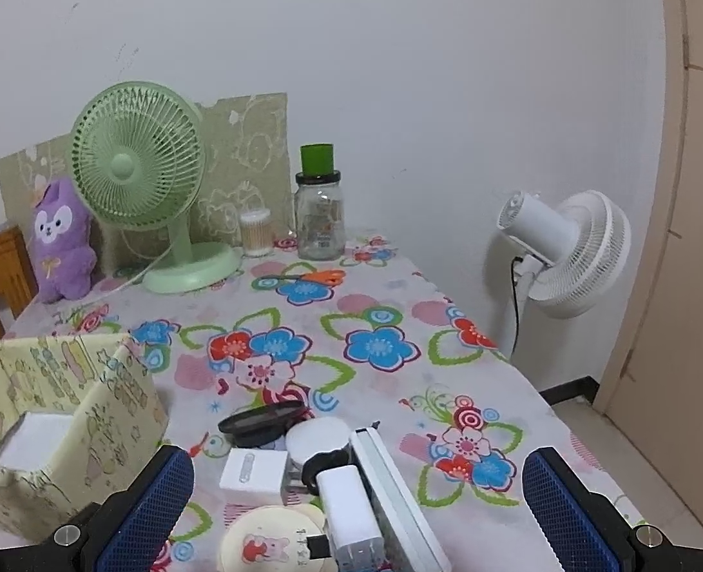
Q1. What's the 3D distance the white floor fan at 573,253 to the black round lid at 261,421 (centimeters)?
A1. Close to 67.1 cm.

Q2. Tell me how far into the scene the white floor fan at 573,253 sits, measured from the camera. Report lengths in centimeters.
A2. Somewhere near 69.0 cm.

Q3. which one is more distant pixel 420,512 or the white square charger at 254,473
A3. The white square charger at 254,473 sits farther back.

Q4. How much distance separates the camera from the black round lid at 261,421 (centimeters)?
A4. I'd say 27.9 cm.

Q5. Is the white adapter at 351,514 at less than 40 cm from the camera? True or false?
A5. true

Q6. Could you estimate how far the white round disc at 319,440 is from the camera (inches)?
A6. Roughly 11.1 in from the viewpoint.

